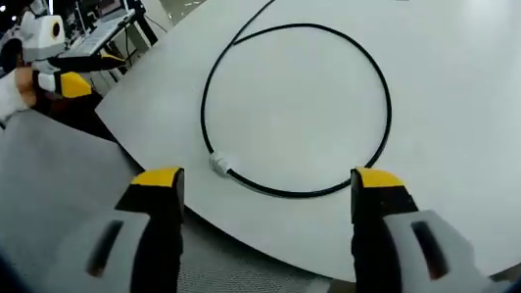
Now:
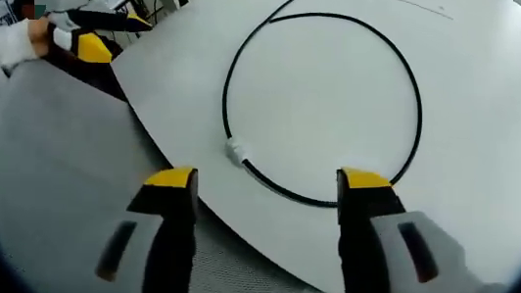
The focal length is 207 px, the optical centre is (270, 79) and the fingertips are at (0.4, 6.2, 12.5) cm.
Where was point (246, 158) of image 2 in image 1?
[230, 168]
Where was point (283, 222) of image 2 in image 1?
[276, 219]
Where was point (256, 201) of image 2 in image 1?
[246, 204]
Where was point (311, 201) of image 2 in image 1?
[301, 194]
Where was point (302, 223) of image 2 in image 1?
[291, 216]
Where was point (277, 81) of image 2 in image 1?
[249, 96]
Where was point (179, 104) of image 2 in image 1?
[162, 133]
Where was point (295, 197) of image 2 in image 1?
[283, 194]
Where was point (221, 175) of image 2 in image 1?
[209, 187]
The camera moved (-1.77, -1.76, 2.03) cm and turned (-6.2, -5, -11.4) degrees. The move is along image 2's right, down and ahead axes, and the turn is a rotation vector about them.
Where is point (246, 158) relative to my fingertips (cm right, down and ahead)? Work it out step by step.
In image 1: (230, 168)
Lens distortion: too large to triangulate
Depth by eye ~ 22.7 cm
Right of the camera ~ -2.7 cm
Down from the camera ~ 9.2 cm
From the fingertips = (right, down, depth) - fingertips = (-2.7, 9.2, 22.7) - (0.4, 6.2, 12.5) = (-3.1, 3.0, 10.2) cm
Would closing now pinch that exact spot? no
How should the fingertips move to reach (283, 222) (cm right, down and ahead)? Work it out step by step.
In image 1: (276, 219)
Lens distortion: too large to triangulate
Depth by eye ~ 17.3 cm
Right of the camera ~ 1.4 cm
Down from the camera ~ 14.6 cm
From the fingertips = (right, down, depth) - fingertips = (1.4, 14.6, 17.3) - (0.4, 6.2, 12.5) = (1.0, 8.4, 4.8) cm
Would closing now pinch that exact spot? no
